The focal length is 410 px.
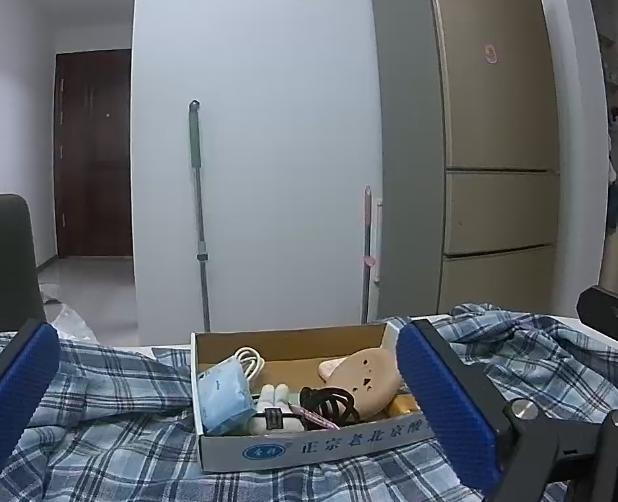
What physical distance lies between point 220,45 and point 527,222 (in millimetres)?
1241

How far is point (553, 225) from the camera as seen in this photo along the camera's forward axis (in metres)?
1.263

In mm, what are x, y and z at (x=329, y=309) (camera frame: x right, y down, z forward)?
(84, 232, 1610)

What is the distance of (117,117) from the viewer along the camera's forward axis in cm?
350.3

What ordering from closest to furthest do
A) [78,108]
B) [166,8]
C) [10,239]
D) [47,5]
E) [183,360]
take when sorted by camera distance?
[183,360], [10,239], [166,8], [47,5], [78,108]

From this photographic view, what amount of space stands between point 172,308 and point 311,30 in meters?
1.182

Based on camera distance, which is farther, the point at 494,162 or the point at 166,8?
the point at 166,8

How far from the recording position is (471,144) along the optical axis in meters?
1.100

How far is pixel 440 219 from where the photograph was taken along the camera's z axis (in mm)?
1173

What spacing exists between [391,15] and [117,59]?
3.229 meters

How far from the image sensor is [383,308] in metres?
1.609

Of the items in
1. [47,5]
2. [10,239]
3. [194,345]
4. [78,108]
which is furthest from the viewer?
[78,108]

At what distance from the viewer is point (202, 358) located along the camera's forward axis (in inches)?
17.07

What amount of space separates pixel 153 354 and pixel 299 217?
110.0cm

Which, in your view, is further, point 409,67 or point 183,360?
point 409,67

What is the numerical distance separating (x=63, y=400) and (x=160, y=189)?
118.2 cm

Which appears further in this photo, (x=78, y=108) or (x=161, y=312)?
(x=78, y=108)

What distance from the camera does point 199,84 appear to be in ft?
4.328

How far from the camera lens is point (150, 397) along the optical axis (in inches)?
13.34

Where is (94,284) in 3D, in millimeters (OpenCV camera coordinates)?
(-1727, 309, 2983)

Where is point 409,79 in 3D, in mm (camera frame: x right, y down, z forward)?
(357, -556, 1249)

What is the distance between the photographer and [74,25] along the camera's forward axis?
3139mm

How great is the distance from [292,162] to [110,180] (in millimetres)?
2872
